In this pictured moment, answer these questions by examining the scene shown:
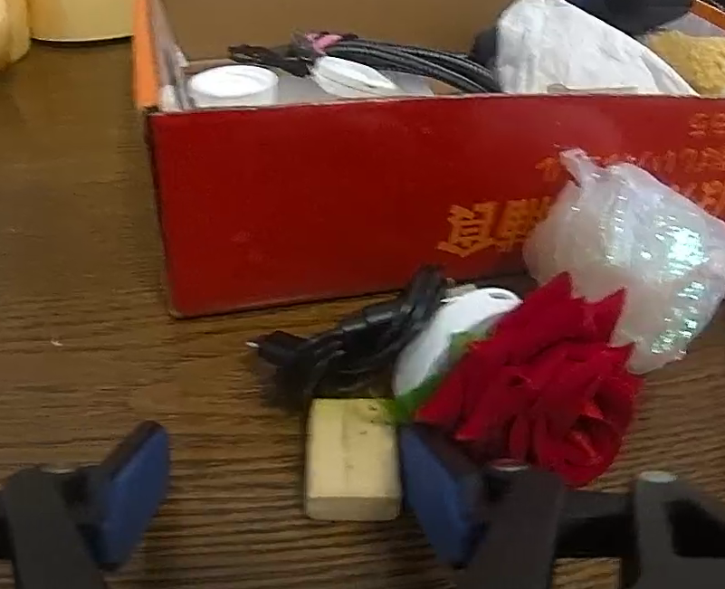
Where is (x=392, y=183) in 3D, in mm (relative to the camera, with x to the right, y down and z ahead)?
(9, -32, 194)

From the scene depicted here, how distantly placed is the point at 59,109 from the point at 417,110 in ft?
0.80

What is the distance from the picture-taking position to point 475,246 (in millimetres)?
220

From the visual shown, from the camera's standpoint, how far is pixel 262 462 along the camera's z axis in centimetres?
17.0

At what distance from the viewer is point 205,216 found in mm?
184

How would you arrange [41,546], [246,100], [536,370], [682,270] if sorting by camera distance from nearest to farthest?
[41,546] → [536,370] → [682,270] → [246,100]

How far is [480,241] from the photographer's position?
0.22m

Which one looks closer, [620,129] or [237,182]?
[237,182]

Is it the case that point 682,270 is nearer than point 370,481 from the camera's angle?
No

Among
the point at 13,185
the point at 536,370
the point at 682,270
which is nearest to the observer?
the point at 536,370

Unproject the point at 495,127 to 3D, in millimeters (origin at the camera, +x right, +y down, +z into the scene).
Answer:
(39, -48, 190)

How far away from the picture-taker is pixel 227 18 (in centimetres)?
36.0

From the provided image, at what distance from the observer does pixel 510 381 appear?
0.14 metres

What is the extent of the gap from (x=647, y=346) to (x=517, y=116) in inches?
3.00

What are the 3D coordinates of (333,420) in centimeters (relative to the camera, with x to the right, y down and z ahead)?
(-0.7, 3.1, 16.3)

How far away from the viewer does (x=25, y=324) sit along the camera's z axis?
0.664 feet

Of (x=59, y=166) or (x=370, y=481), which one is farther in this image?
(x=59, y=166)

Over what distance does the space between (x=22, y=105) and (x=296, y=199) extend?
24.4 cm

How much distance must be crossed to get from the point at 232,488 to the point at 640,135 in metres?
0.17

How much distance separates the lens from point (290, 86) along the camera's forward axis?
0.764ft

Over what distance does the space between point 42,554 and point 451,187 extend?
15.8cm

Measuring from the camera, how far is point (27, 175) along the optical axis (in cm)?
27.7

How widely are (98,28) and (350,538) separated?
1.308 feet
